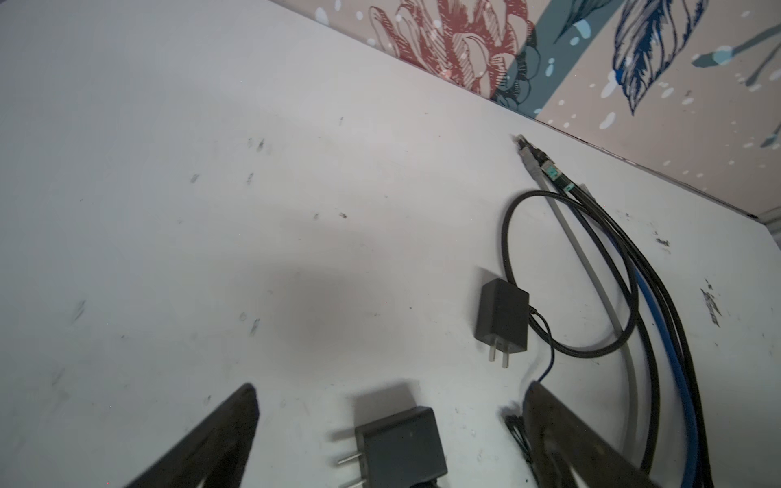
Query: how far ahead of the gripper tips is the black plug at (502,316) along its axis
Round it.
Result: 11 cm
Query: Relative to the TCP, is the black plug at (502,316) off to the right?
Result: yes
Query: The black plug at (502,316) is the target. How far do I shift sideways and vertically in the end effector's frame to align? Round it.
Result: 10 cm to the right / 7 cm down
